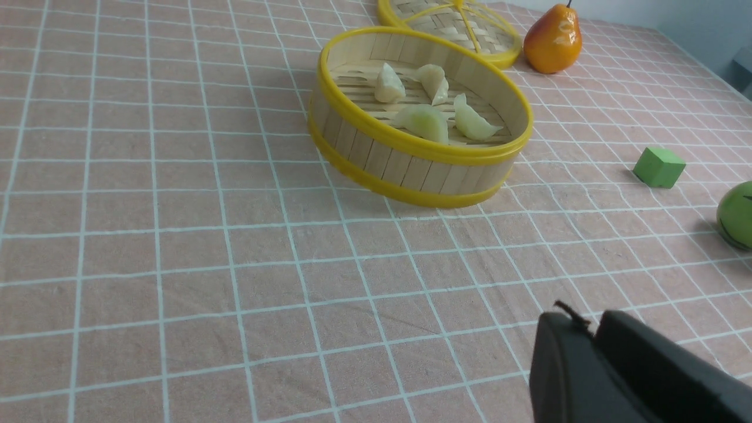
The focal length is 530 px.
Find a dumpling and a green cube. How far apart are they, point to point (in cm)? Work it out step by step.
Dumpling: at (471, 124), depth ≈ 55.3 cm
Green cube: at (659, 168), depth ≈ 64.0 cm
Offset across the image ≈ 24.3 cm
Depth offset = 64.0 - 55.3 = 8.7 cm
Distance = √(offset across the image² + depth offset²) = √(24.3² + 8.7²) = 25.8 cm
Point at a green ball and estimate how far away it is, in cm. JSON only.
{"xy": [735, 207], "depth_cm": 56.7}
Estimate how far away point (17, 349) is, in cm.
30.1
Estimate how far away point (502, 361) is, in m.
0.40
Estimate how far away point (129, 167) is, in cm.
42.8
